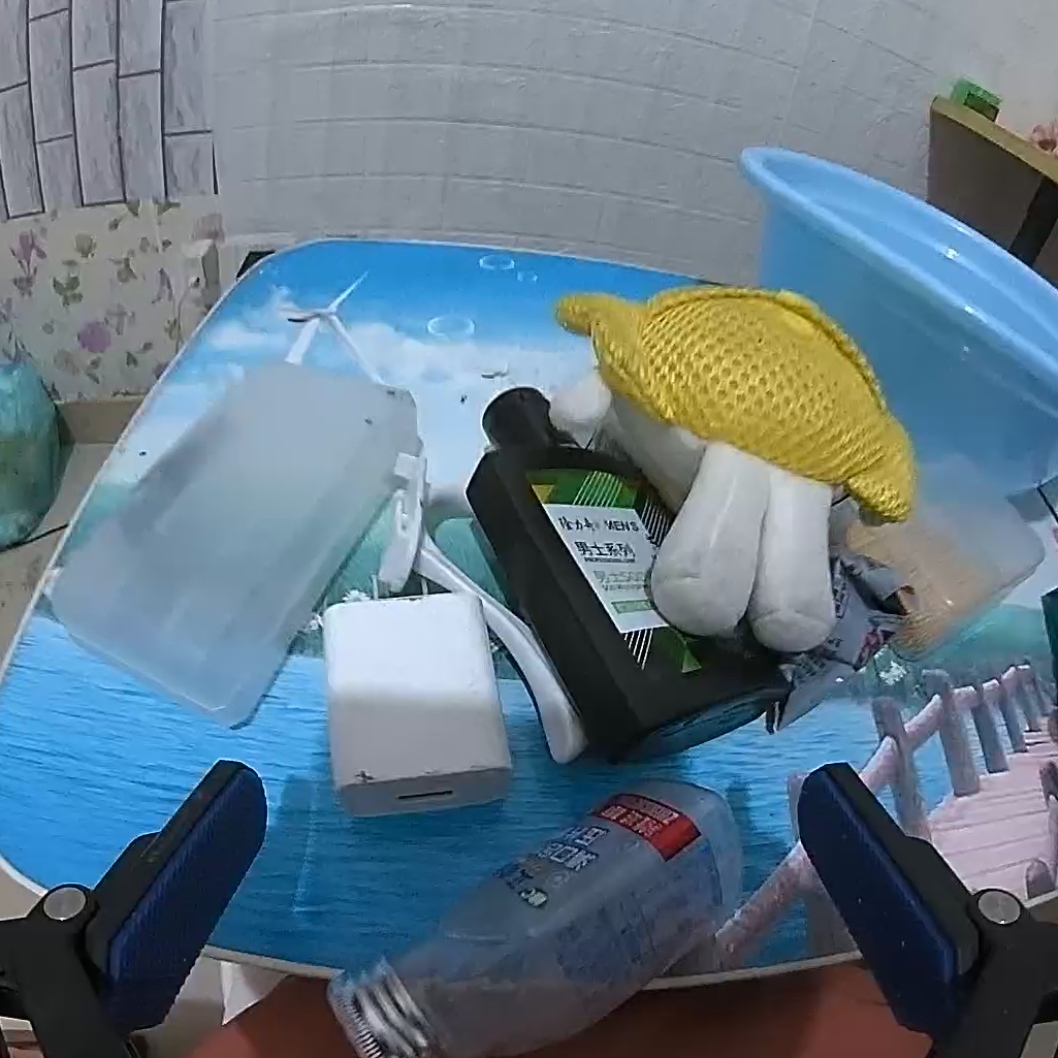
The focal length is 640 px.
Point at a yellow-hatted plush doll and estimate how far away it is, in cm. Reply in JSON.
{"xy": [741, 397], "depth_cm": 14.3}
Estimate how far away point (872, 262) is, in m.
0.182
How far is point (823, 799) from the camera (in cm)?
9.7
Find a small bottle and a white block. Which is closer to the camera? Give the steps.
Small bottle: at (591, 915), depth ≈ 9.8 cm
White block: at (414, 714), depth ≈ 13.0 cm
Compare the depths: 9.8 < 13.0
Answer: small bottle
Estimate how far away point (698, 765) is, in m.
0.158
